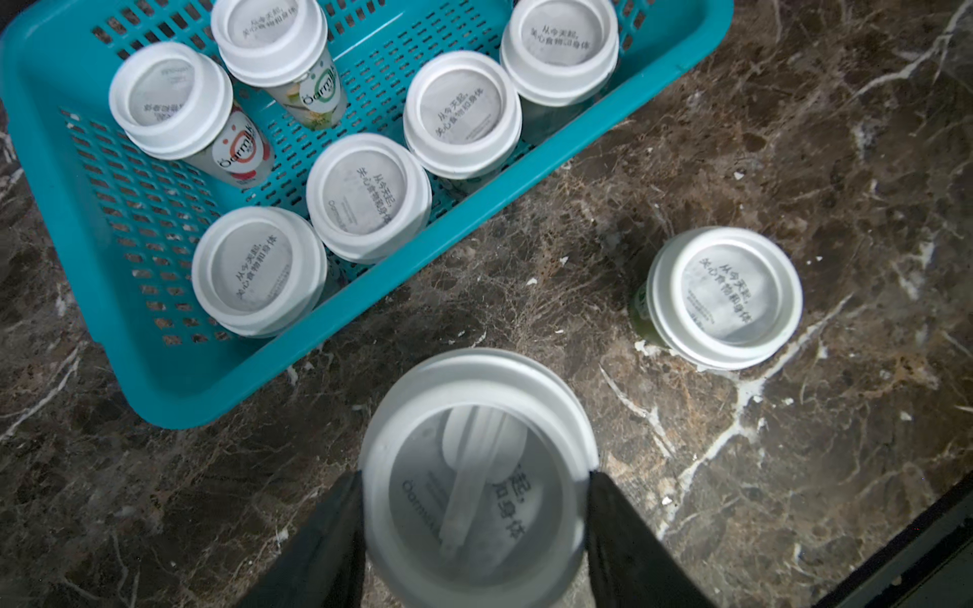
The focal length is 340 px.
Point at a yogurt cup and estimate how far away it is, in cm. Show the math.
Pixel: (177, 112)
Edge pixels: (179, 159), (214, 62)
Span in the image = √((214 - 179)² + (159 - 62)²) = 103 px
Physical span ≈ 6.3 cm
Distance from the camera = focal length × physical span / span in the image = 340 × 6.3 / 103 = 20.8 cm
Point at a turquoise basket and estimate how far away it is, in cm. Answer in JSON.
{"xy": [129, 210], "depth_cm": 20.3}
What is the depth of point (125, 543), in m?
0.245
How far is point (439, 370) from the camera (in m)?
0.096
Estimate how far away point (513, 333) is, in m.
0.254
